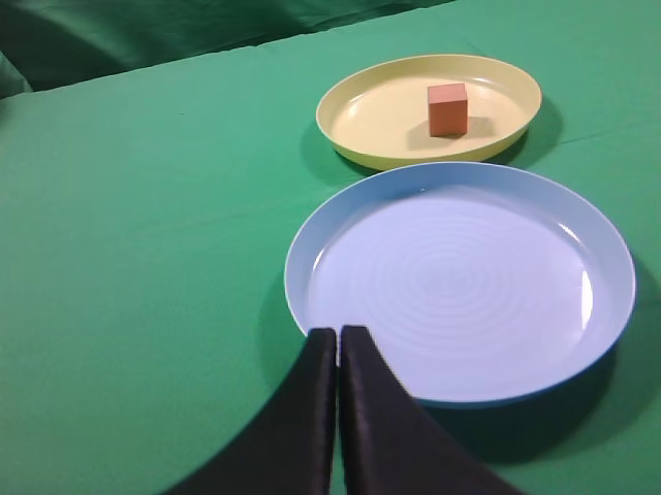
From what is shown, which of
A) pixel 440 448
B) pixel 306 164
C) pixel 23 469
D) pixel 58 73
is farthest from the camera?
pixel 58 73

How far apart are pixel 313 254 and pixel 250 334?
68 millimetres

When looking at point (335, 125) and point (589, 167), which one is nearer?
point (589, 167)

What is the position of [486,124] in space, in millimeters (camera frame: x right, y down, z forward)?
(142, -97, 464)

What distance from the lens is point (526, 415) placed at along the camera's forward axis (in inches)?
10.05

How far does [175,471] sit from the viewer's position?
0.848ft

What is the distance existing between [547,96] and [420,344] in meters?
0.320

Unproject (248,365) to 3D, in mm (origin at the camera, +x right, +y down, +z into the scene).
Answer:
(-49, 80, 302)

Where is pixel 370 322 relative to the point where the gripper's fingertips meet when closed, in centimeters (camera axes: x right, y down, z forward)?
(2.2, 2.4, 18.8)

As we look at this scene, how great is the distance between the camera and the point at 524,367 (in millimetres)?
269

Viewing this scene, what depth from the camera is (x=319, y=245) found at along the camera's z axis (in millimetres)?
352

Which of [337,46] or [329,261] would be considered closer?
[329,261]

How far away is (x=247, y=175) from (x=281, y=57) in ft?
0.888

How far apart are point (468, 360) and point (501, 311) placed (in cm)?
4.1

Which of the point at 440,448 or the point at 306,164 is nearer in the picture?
the point at 440,448

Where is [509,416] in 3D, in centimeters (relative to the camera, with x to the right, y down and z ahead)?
(9.0, 9.3, 25.6)

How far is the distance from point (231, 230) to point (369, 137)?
162mm

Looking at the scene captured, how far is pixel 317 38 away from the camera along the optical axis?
2.299ft

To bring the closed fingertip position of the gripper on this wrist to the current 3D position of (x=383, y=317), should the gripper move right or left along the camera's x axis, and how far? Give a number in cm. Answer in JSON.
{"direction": "right", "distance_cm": 3.0}

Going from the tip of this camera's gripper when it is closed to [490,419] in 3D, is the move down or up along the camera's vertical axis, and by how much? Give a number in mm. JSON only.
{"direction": "down", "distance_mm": 63}

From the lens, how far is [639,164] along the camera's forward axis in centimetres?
39.2

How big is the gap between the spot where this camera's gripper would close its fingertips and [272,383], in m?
0.186

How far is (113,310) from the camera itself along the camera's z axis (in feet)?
1.165

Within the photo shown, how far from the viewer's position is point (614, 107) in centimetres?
45.7

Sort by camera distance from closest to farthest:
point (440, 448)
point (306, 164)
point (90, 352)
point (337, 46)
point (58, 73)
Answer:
1. point (440, 448)
2. point (90, 352)
3. point (306, 164)
4. point (337, 46)
5. point (58, 73)

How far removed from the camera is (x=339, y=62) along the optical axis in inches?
24.74

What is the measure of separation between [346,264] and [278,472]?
0.282 meters
